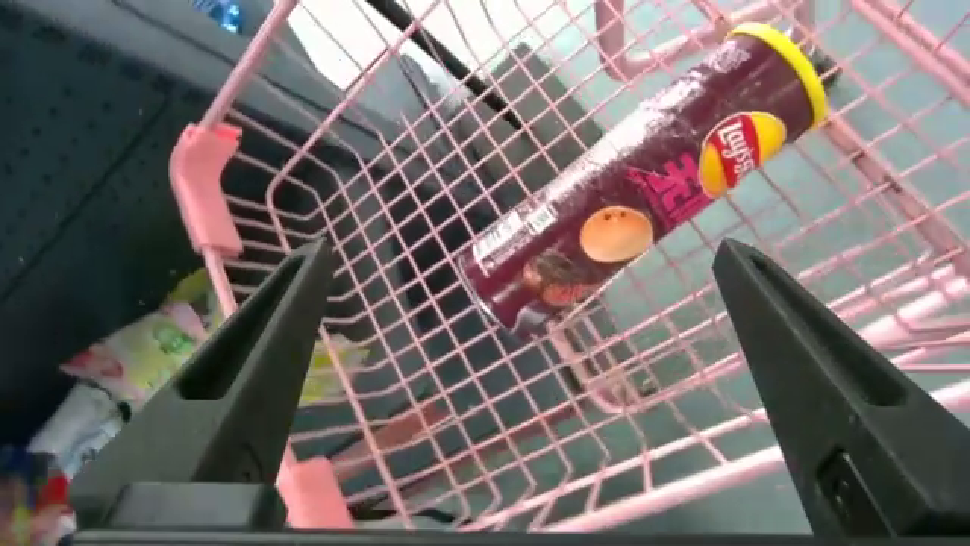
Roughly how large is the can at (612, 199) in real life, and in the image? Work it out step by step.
Actual span ~ 21.2 cm
Edges: (478, 302), (804, 55)
Span in the image = sqrt((804 - 478)**2 + (302 - 55)**2) = 409 px
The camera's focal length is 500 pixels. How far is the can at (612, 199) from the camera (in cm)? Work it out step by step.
Depth = focal length * actual span / span in the image = 500 * 21.2 / 409 = 25.9 cm
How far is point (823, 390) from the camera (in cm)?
8.0
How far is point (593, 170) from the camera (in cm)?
27.9
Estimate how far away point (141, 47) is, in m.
0.38
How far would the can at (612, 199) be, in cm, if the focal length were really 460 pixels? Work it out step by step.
Depth = focal length * actual span / span in the image = 460 * 21.2 / 409 = 23.8 cm
